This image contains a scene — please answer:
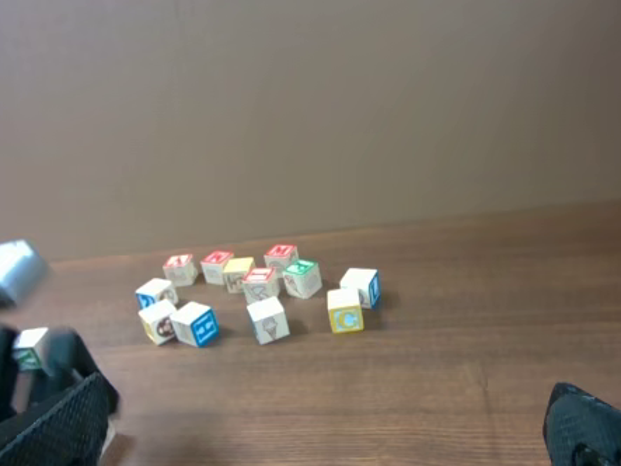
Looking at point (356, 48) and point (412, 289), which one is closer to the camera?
point (412, 289)

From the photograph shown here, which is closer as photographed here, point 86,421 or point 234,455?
point 86,421

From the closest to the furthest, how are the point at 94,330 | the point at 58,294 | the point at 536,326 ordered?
the point at 536,326, the point at 94,330, the point at 58,294

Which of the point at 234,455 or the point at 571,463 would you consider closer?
the point at 571,463

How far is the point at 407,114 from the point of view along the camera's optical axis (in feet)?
1.840

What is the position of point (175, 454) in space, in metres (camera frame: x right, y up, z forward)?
(-0.098, -0.162, 0.333)

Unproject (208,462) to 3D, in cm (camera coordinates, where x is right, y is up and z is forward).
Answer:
(-7.2, -16.2, 32.1)

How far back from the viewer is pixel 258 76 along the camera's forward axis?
565mm

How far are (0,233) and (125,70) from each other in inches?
13.73

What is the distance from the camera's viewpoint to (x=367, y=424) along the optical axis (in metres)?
0.324

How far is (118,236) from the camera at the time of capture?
69.4cm

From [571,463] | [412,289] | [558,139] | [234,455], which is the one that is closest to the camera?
[571,463]

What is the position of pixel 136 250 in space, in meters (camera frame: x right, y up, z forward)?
(-0.264, -0.027, 0.702)

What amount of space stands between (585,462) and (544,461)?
9.35 inches

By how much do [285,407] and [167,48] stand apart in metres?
0.446

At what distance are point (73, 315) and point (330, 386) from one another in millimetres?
356

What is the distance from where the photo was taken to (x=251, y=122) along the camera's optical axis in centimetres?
59.1

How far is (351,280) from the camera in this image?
0.455 meters

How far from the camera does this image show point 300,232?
0.652 meters

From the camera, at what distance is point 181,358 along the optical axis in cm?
43.6

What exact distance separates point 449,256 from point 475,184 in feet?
0.415

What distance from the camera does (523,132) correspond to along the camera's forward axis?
21.73 inches

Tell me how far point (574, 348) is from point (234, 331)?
1.006 ft
